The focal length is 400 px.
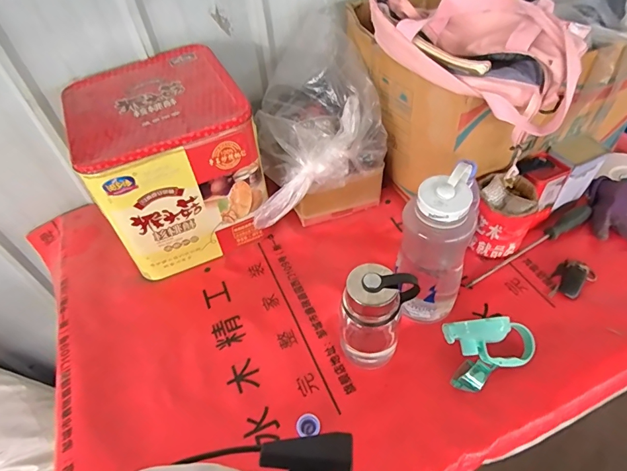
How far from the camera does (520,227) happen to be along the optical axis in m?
0.669

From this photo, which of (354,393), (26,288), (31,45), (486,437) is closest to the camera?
(486,437)

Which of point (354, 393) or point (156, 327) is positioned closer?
point (354, 393)

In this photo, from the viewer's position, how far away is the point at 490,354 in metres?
0.582

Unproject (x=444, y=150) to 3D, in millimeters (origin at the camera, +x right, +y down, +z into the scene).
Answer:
(215, -139, 657)

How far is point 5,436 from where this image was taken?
1.083 metres

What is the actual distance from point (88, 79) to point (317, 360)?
636 mm

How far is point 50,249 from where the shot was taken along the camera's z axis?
36.17 inches

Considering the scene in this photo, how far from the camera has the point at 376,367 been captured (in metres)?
0.615

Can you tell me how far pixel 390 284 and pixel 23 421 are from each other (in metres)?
1.190

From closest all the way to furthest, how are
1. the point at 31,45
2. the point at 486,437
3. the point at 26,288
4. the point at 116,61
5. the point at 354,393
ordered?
the point at 486,437 < the point at 354,393 < the point at 31,45 < the point at 116,61 < the point at 26,288

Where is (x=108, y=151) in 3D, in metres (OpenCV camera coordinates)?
(-0.298, -0.122, 0.583)

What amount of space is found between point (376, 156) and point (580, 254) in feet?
1.353

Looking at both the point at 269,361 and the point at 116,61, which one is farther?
the point at 116,61

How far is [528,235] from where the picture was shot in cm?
75.3

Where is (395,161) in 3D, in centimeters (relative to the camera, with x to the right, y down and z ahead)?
(16.2, -14.8, 79.6)

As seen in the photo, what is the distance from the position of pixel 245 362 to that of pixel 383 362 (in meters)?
0.216

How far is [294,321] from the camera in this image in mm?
679

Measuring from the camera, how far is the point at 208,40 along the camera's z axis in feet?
2.602

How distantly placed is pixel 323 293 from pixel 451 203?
1.050 ft

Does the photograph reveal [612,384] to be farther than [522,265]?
No

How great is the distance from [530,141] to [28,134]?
3.340 ft

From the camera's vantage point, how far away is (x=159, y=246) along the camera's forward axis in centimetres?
70.6
